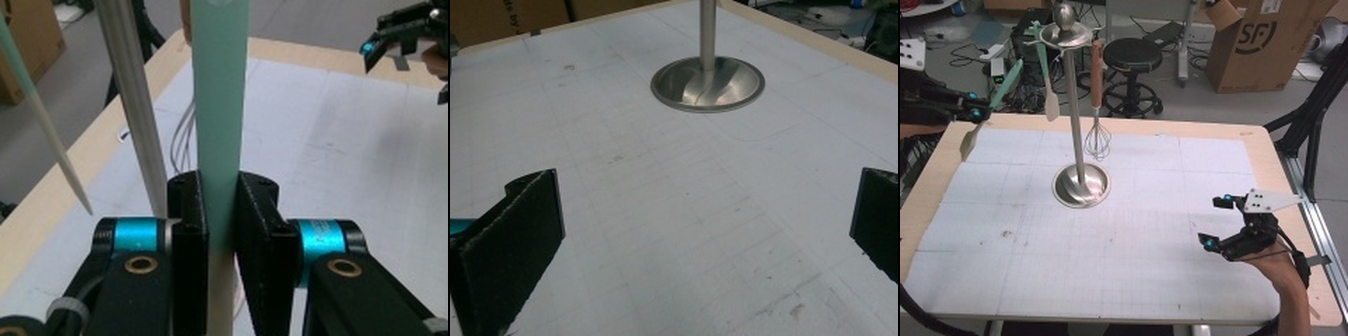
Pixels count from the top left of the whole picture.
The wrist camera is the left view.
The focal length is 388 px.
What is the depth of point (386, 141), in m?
0.55
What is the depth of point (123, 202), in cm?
52.7
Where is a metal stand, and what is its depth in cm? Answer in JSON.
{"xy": [126, 80], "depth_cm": 23.3}
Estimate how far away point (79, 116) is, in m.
1.67
